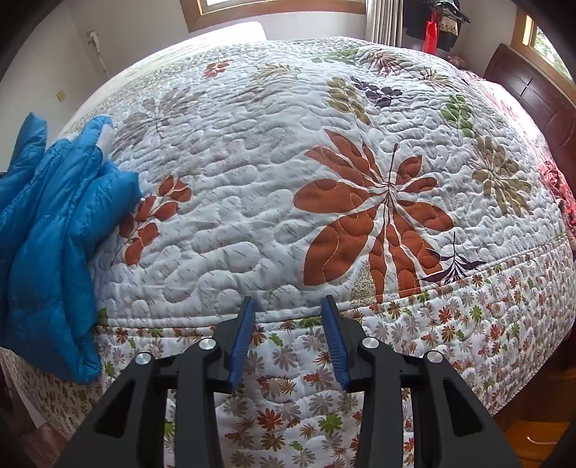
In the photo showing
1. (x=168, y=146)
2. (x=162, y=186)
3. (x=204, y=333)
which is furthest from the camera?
(x=168, y=146)

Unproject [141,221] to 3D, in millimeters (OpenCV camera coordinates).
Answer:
(-121, -20, 154)

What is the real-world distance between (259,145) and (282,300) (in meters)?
0.12

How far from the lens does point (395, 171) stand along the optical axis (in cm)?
20.0

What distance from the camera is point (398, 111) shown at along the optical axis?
223 mm

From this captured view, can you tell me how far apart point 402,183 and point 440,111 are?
153 mm

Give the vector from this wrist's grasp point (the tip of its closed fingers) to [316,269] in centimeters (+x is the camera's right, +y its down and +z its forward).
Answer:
(1.6, -2.2, 0.0)

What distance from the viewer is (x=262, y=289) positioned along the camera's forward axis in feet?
0.41

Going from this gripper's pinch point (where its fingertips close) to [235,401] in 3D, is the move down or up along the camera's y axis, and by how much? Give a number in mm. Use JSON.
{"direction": "down", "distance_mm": 50}

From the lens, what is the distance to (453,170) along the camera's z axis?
0.19 m

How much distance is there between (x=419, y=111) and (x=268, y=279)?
11.20 inches

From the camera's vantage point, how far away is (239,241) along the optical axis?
0.14 metres

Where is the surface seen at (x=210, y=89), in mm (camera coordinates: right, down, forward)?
(-110, -221, 243)

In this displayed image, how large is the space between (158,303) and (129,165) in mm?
172

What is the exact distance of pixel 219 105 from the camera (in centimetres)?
21.4

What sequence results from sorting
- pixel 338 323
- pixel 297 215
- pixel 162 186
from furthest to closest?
1. pixel 162 186
2. pixel 297 215
3. pixel 338 323

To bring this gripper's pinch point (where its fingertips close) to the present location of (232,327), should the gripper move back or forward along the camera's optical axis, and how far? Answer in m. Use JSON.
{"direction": "back", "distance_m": 0.038}

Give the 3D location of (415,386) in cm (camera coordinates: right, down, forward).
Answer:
(4.9, 5.4, 6.1)

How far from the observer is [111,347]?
0.11 m

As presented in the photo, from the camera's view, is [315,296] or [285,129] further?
[285,129]

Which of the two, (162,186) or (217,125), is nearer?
(162,186)

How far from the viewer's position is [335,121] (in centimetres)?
19.5

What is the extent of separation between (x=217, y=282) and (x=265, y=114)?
0.16 metres

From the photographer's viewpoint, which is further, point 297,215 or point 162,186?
point 162,186

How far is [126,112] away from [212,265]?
1.305ft

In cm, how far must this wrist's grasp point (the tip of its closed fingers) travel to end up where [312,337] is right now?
2.3

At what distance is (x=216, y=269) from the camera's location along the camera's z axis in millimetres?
131
